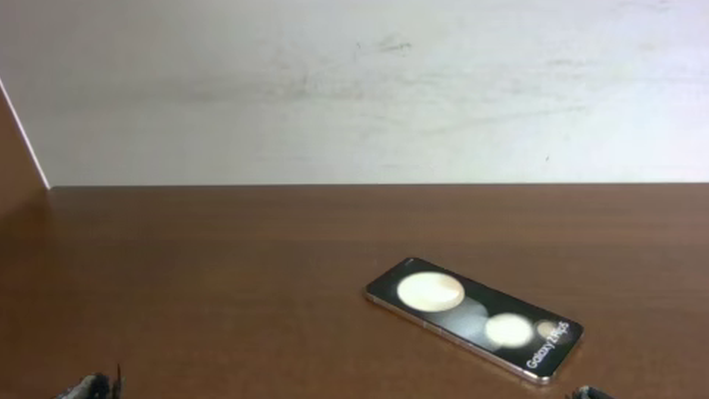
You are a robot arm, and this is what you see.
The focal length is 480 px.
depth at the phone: 14.3 in
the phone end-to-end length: 6.6 in
